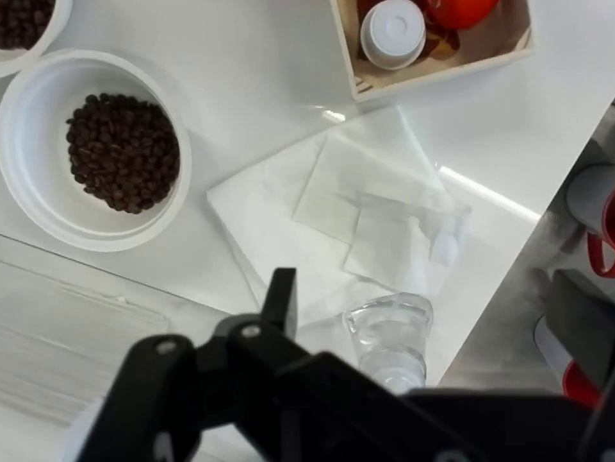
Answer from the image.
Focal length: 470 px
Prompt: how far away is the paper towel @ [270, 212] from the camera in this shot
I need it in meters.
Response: 0.413

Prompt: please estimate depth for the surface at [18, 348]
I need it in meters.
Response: 0.376

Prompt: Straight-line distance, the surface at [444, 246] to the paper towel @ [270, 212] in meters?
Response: 0.151

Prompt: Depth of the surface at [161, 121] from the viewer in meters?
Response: 0.407

